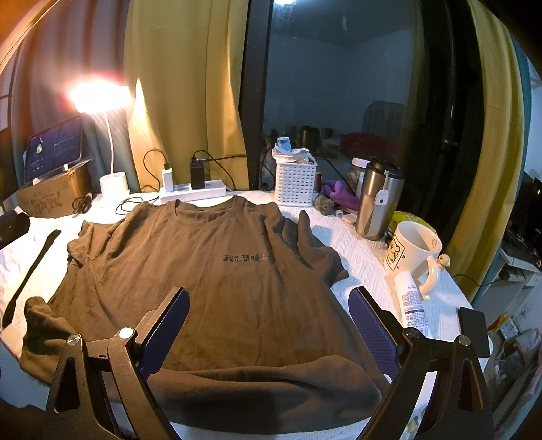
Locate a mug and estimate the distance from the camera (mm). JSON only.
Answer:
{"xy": [413, 250], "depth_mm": 278}

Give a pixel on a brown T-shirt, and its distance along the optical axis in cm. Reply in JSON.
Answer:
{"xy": [190, 271], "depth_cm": 32.0}

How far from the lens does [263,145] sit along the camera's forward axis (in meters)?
0.55

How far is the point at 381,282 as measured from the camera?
0.32 metres

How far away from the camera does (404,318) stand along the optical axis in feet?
0.79

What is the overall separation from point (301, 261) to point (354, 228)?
0.659 feet

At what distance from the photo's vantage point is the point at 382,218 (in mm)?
374

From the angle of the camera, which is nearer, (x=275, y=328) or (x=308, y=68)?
(x=275, y=328)

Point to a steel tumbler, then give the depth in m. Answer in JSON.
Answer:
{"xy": [379, 199], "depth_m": 0.348}

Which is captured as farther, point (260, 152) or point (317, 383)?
point (260, 152)

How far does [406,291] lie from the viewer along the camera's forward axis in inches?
10.36

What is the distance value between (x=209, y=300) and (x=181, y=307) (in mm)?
193

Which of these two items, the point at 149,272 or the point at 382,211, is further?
the point at 382,211

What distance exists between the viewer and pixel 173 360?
0.19 metres

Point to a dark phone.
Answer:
[474, 331]

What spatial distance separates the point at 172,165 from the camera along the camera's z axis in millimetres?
529

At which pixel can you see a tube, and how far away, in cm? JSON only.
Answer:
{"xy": [413, 301], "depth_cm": 24.8}

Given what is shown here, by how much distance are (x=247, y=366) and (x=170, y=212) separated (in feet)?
1.32

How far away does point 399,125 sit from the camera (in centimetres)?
74.4

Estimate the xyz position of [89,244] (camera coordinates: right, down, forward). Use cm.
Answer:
(-37.6, 3.0, 31.7)

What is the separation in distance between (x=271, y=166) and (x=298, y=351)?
478mm

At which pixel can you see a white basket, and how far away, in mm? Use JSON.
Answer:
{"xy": [294, 182], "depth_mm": 499}

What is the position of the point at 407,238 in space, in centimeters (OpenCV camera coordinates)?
(26.5, 1.5, 33.7)
